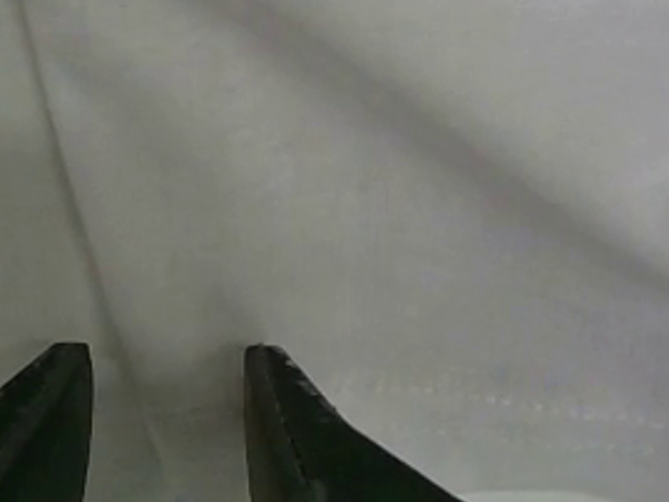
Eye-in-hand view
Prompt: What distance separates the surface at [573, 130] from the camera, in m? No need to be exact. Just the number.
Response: 0.15

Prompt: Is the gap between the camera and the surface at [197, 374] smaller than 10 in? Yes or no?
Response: Yes

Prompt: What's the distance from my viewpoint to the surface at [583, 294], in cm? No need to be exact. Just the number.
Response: 16

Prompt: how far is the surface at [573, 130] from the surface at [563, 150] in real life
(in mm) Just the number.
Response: 3

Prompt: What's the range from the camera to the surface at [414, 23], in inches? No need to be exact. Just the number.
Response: 6

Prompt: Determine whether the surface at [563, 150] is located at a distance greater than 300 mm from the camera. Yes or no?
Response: No

